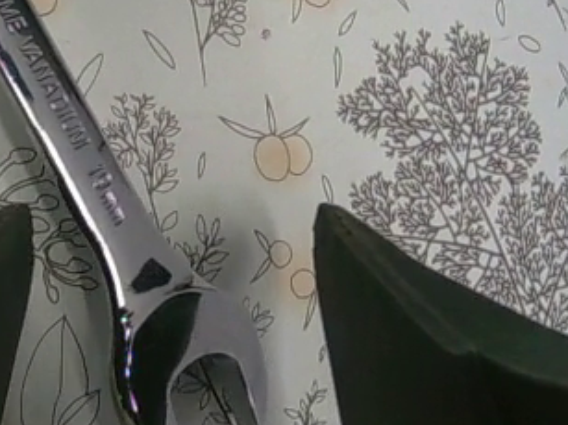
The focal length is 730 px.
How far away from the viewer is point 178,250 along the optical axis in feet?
0.536

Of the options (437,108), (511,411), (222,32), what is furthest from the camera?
(437,108)

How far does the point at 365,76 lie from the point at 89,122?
74mm

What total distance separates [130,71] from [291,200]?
0.049m

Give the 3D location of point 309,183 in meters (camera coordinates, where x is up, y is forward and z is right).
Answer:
(0.007, 0.177, 0.006)

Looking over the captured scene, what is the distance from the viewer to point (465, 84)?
19.7cm

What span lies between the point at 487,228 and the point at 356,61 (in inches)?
2.18

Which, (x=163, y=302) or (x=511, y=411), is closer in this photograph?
(x=511, y=411)

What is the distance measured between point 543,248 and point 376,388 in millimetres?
110

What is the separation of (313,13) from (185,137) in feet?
0.151

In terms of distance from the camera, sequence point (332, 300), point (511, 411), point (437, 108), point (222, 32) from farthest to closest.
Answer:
point (437, 108), point (222, 32), point (332, 300), point (511, 411)

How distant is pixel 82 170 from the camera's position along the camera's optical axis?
14.1 cm

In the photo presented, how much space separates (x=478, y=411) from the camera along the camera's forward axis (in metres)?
0.075

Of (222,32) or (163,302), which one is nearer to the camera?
(163,302)

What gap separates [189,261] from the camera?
0.540 feet

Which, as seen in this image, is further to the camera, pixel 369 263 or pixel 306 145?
pixel 306 145

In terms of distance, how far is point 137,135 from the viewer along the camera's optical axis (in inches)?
6.29

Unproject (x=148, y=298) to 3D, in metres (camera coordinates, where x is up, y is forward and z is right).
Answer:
(-0.017, 0.146, -0.027)

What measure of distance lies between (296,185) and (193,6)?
0.049 metres

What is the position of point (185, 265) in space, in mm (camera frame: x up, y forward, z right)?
(-11, 152, -21)

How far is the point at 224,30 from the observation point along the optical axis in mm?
169

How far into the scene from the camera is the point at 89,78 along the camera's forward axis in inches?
6.11

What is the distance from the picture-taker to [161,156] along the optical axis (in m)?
0.162
